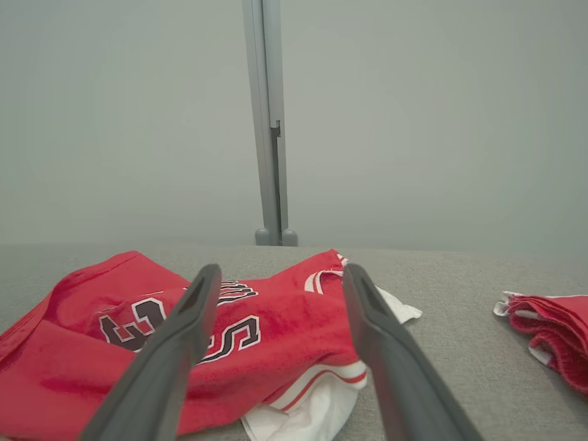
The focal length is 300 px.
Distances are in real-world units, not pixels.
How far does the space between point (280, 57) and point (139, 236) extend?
602mm

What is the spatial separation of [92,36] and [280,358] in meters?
0.786

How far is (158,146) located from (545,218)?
0.904 meters

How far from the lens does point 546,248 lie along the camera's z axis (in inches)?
28.28

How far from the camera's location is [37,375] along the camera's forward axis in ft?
0.654

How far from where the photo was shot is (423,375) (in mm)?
64

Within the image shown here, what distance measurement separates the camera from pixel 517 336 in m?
0.277

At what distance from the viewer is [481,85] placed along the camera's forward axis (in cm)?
60.1

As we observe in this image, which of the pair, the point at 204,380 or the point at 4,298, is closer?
the point at 204,380

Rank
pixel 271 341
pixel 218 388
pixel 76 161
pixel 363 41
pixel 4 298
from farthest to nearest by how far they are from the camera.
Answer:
1. pixel 76 161
2. pixel 363 41
3. pixel 4 298
4. pixel 271 341
5. pixel 218 388

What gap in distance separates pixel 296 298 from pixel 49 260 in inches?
17.04

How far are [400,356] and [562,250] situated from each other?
87.8 centimetres

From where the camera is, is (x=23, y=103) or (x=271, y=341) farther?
(x=23, y=103)

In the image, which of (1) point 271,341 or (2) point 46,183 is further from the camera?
(2) point 46,183

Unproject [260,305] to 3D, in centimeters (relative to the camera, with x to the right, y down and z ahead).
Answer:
(-2.6, 6.4, 22.3)

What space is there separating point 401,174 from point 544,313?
0.477 m

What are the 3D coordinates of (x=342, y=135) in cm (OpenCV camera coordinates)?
(10.2, -18.0, 67.0)

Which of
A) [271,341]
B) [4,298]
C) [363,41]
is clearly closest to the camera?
[271,341]

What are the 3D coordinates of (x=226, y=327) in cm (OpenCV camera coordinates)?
(-5.1, 8.1, 22.1)

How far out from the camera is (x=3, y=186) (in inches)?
32.37

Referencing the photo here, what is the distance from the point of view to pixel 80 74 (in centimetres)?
67.4

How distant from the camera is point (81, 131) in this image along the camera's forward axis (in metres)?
0.731

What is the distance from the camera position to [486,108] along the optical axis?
2.018 ft
